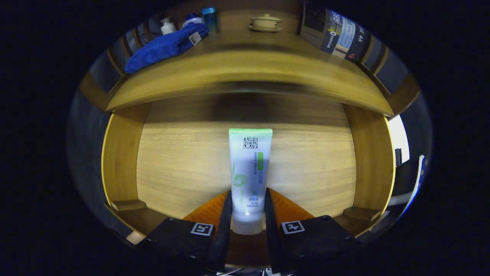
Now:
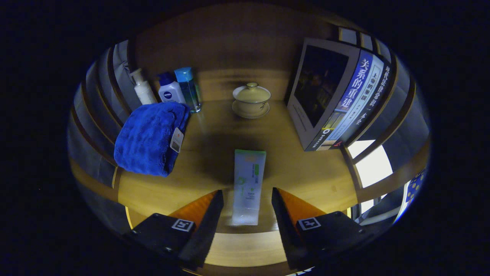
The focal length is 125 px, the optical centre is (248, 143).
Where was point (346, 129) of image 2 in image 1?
[352, 41]
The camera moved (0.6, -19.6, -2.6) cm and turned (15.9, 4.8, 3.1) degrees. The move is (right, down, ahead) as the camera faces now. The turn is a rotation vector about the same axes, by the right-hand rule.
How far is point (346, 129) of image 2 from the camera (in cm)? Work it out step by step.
Match in image 1: (352, 41)
Lens distortion: too large to triangulate
Depth ≈ 18.3 cm
